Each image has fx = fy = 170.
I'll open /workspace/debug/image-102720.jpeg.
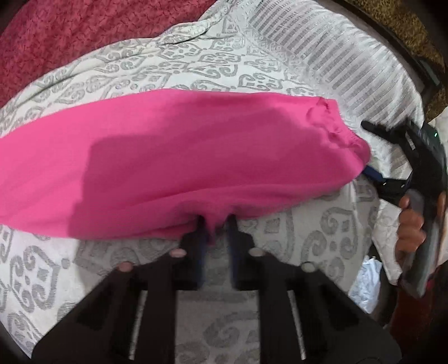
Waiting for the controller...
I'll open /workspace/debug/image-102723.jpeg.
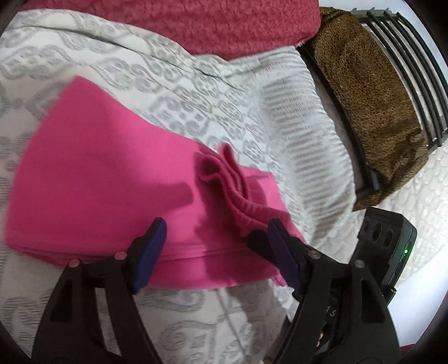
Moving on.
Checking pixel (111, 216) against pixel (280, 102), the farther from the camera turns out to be pixel (280, 102).
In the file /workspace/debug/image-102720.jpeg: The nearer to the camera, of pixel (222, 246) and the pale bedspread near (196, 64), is pixel (222, 246).
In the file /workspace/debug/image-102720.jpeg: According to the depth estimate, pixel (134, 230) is 12.1 cm from the camera.
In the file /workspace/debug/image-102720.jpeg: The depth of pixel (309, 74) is 29.9 cm.
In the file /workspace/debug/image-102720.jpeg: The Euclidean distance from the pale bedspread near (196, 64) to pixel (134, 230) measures 30.6 cm.
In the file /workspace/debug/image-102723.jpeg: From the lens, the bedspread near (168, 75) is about 24.9 cm away.
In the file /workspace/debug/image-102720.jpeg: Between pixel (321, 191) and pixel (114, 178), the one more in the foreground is pixel (114, 178).
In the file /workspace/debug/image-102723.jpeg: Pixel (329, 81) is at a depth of 58.5 cm.
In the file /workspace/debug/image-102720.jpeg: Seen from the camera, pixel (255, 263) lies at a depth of 7.6 cm.
